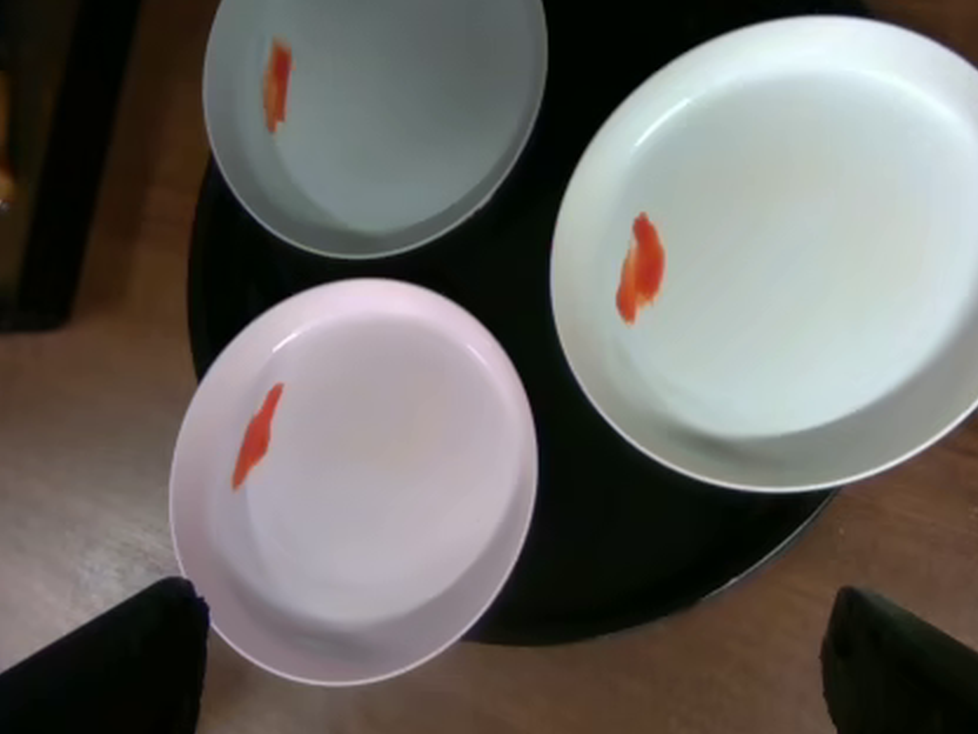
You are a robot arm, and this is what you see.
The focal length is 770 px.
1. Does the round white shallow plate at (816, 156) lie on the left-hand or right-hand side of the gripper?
right
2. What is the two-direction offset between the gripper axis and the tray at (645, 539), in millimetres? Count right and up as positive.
[58, -148]
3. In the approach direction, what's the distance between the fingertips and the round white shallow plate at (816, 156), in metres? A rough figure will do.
0.25
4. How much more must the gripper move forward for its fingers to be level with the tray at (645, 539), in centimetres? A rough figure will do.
20
